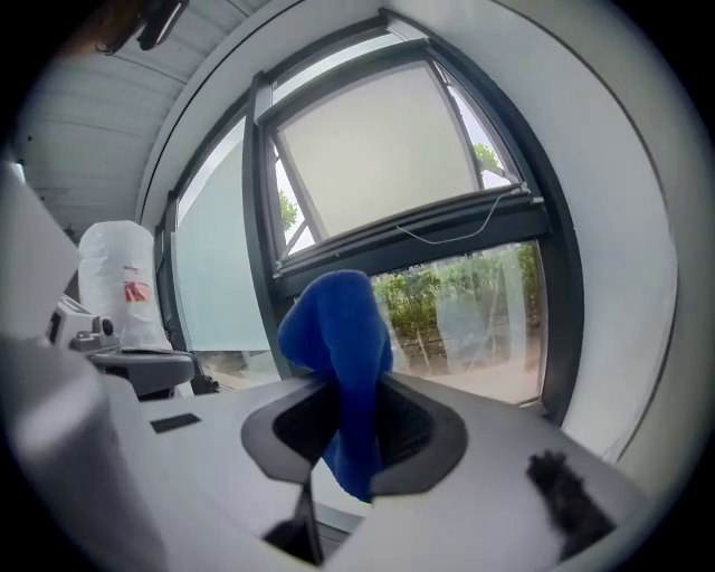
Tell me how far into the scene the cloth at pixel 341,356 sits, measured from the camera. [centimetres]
The cloth at pixel 341,356 sits about 9.0 centimetres away.
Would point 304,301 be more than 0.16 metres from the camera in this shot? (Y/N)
N.
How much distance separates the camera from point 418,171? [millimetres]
The camera is 570 millimetres from point 418,171.
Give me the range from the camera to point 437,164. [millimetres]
About 542 millimetres.
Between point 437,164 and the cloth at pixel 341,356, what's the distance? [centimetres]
Around 75.6 centimetres, point to point.
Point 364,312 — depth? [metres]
I'd estimate 0.100 metres.
